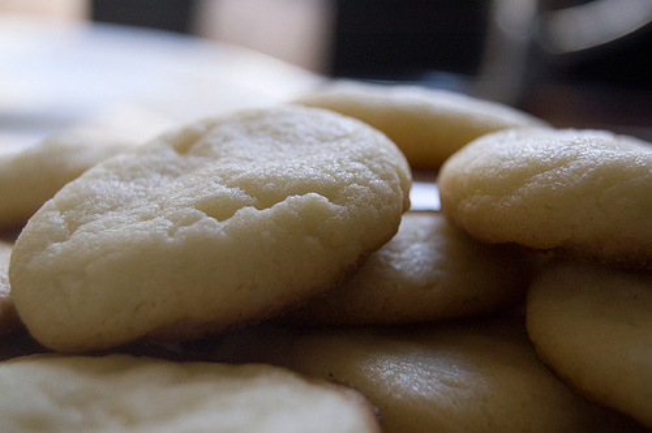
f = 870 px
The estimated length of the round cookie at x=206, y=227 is 6 cm.
